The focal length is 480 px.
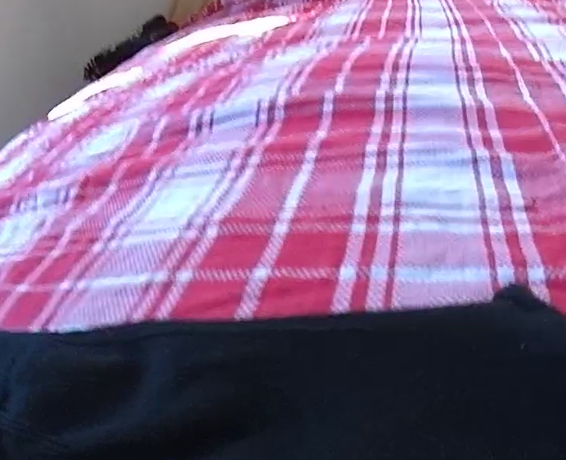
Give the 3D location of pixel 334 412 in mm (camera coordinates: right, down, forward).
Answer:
(15, 55, 135)

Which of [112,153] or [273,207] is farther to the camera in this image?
[112,153]

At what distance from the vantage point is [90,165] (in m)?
0.44

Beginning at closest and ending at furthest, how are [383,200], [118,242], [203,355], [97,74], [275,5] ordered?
[203,355] → [383,200] → [118,242] → [275,5] → [97,74]

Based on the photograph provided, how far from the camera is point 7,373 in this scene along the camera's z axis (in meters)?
0.17

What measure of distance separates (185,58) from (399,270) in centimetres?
74.0

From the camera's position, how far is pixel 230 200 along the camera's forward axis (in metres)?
0.30

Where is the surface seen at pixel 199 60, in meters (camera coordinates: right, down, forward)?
(-0.147, -0.293, 0.776)

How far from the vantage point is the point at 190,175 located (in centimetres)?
34.6

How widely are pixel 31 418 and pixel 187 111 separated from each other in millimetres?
372

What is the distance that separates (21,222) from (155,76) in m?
0.45

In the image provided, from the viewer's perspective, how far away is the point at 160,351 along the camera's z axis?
166mm

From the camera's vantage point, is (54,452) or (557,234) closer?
(54,452)

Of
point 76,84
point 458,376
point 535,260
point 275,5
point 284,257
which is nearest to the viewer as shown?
point 458,376

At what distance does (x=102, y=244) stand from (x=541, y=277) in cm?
25.3

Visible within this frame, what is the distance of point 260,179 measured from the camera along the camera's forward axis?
31.3cm

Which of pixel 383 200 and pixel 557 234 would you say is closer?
pixel 557 234

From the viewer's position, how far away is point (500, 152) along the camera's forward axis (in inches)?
11.09

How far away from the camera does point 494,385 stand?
0.418ft

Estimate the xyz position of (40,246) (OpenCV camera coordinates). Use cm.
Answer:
(-17.8, 0.3, 32.1)

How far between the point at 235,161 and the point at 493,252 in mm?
202

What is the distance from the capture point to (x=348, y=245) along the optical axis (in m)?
0.23

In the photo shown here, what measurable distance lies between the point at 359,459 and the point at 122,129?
46.3 centimetres
